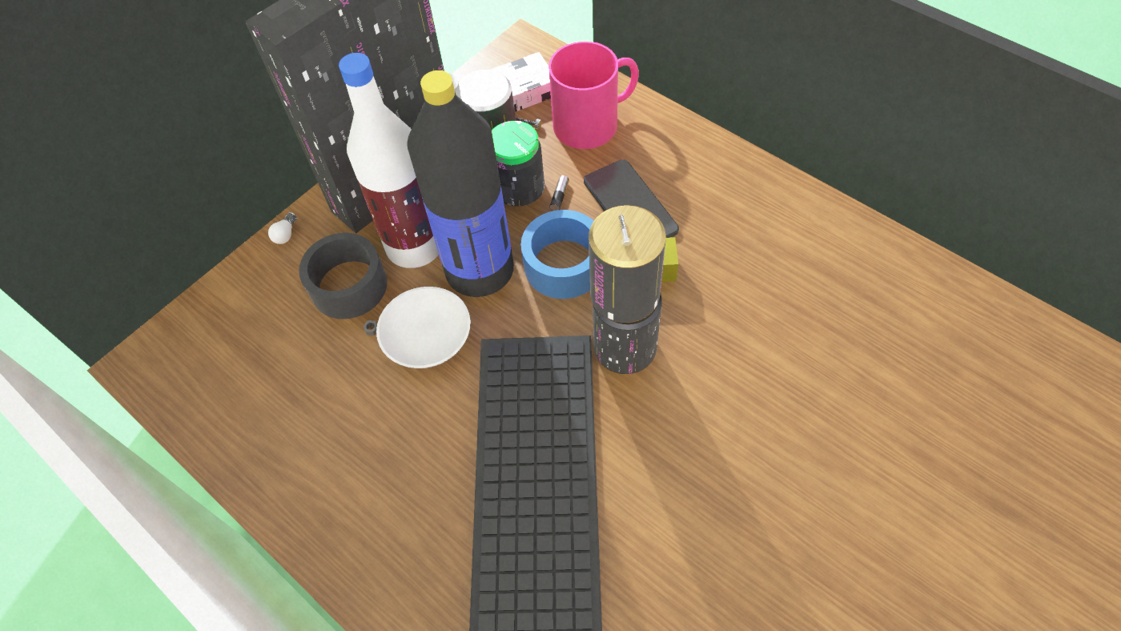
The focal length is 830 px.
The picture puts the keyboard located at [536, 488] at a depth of 881 millimetres.
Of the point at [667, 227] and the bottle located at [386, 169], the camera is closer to the bottle located at [386, 169].
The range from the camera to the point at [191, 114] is 1301 millimetres.
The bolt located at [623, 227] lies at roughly 790 millimetres from the camera.
